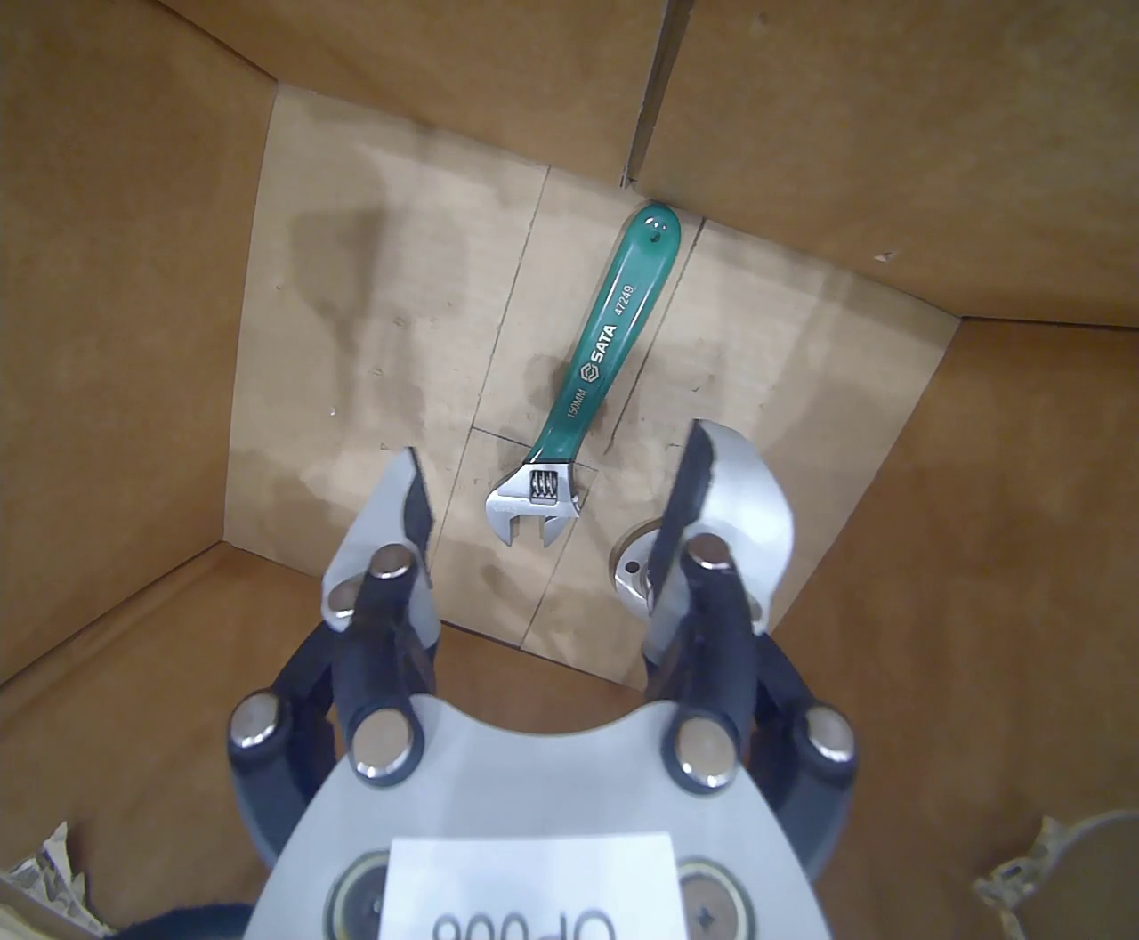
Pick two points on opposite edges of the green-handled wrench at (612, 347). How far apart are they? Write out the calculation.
Physical span ≈ 12.9 cm
Opposite edges: (528, 514), (678, 220)
Span in pixels = √((678 - 528)² + (514 - 220)²) = 330 px
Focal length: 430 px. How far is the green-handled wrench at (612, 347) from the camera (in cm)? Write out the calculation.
Distance from the camera = focal length × physical span / span in pixels = 430 × 12.9 / 330 = 16.8 cm
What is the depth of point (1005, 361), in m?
0.130
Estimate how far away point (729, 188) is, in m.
0.117
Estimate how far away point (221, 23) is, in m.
0.113
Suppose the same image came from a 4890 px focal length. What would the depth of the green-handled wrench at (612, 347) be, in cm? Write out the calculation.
Distance from the camera = focal length × physical span / span in pixels = 4890 × 12.9 / 330 = 191.2 cm
